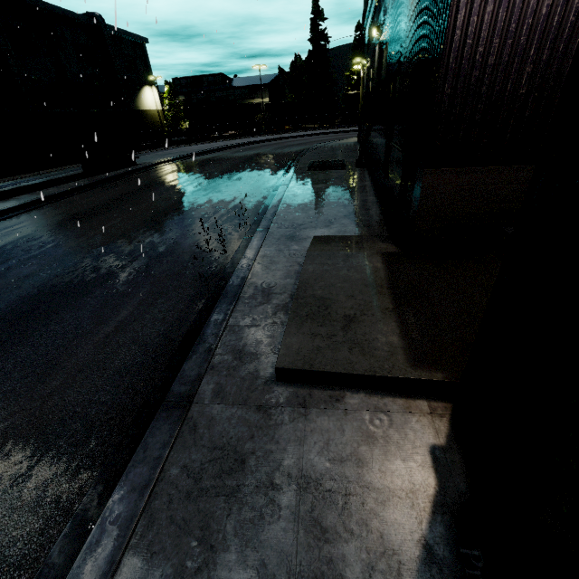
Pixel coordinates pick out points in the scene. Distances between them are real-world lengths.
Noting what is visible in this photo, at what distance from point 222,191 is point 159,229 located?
16.9ft

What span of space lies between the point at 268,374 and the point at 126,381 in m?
1.99

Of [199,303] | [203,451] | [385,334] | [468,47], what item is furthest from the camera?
[199,303]

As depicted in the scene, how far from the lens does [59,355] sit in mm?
4406

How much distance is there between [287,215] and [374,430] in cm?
708

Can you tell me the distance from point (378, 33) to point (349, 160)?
5840 mm

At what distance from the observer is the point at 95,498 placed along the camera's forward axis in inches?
103

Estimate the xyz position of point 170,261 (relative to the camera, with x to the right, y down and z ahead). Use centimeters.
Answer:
(-292, -68, 711)

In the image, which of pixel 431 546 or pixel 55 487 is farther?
pixel 55 487

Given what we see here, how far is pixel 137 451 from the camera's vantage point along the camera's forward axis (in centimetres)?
273

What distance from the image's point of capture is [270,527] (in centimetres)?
218

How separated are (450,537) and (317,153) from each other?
22.7 metres

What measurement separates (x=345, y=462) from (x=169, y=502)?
1500mm

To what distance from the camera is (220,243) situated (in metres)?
7.54

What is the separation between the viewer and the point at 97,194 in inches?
583

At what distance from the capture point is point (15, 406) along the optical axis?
3641 millimetres

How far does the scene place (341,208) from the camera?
910 centimetres

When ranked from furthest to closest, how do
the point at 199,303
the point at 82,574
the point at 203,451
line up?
the point at 199,303 > the point at 203,451 > the point at 82,574

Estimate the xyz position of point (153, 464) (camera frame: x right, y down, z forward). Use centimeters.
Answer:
(-123, 158, 262)

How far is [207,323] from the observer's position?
4383 mm

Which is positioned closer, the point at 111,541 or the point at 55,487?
the point at 111,541

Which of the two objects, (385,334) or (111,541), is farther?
(385,334)

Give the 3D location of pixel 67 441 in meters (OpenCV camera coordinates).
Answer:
(-2.44, 1.68, 3.18)
